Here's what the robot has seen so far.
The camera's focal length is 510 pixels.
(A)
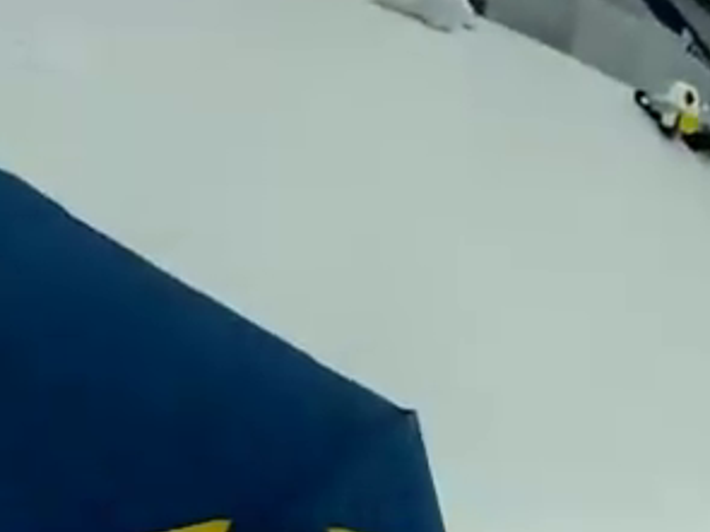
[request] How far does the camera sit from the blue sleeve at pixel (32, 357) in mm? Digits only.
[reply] 131
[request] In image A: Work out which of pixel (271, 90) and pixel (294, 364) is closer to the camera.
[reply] pixel (294, 364)
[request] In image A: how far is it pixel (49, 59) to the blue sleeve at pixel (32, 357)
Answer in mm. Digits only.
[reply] 259
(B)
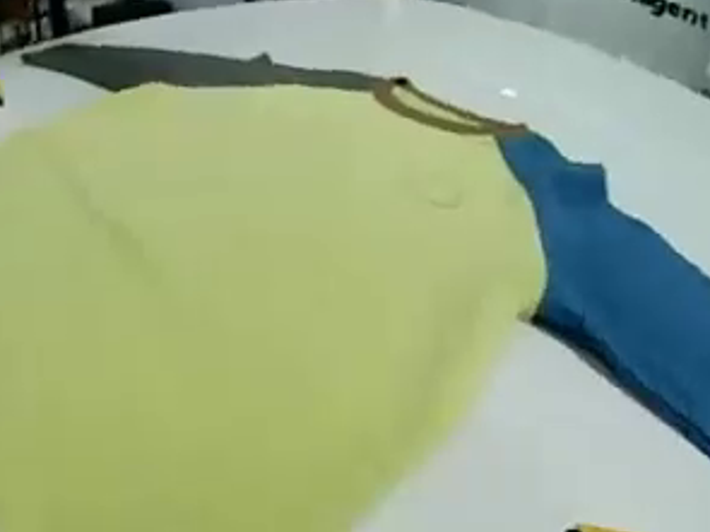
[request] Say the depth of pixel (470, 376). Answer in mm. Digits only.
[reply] 172
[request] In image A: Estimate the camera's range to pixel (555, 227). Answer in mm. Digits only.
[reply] 302
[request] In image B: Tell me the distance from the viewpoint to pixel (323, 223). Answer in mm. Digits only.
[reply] 241
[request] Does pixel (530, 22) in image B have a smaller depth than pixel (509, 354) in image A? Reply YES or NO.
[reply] NO.
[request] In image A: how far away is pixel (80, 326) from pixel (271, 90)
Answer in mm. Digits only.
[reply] 226
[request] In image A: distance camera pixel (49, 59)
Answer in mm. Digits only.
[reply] 287
